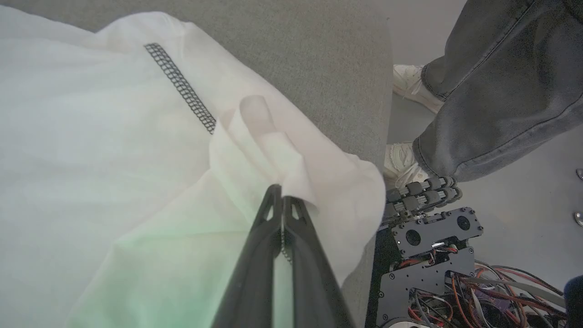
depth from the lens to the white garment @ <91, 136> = 121mm
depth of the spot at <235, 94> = 143mm
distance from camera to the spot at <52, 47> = 131mm
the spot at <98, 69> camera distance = 130mm
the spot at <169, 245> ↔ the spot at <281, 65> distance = 152mm
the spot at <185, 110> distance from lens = 137mm
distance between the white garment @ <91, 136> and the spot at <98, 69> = 42mm
